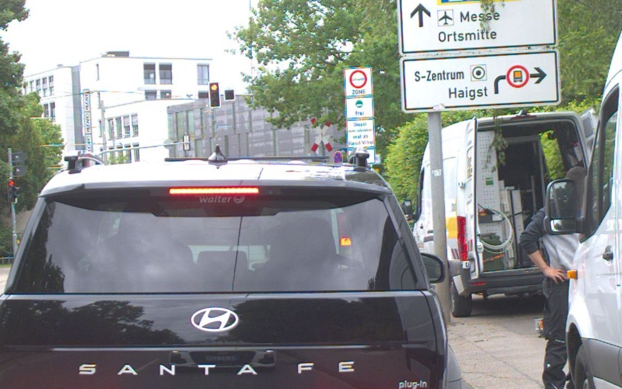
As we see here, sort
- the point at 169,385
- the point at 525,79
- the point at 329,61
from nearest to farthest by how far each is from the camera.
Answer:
the point at 169,385 → the point at 525,79 → the point at 329,61

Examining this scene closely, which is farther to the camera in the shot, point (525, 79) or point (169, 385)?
point (525, 79)

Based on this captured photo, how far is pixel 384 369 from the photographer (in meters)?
6.63

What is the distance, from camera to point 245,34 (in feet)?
209

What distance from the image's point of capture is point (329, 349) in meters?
6.69

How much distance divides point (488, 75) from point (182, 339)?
58.1 ft

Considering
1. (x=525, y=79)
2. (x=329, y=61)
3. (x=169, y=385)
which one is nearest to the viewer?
(x=169, y=385)

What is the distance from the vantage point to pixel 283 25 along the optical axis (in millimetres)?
63563

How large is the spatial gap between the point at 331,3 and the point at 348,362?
5769 centimetres

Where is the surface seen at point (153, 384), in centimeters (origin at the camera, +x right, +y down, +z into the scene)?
(-56, 66, 666)

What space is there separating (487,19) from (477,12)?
0.17 metres

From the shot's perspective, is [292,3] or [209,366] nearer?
[209,366]

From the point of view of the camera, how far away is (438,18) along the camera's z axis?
2417 cm

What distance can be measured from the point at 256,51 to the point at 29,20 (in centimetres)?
819

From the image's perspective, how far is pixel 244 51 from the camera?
210ft

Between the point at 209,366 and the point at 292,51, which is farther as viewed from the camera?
the point at 292,51

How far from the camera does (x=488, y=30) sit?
24065mm

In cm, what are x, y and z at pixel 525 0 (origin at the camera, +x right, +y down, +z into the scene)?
(270, -242, 2398)

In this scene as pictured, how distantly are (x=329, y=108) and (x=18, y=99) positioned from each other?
1046cm

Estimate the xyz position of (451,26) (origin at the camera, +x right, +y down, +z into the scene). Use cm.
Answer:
(178, -211, 2412)

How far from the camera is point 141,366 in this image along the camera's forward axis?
662 cm

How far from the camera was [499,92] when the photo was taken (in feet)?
78.9

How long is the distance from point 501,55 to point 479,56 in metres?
2.19
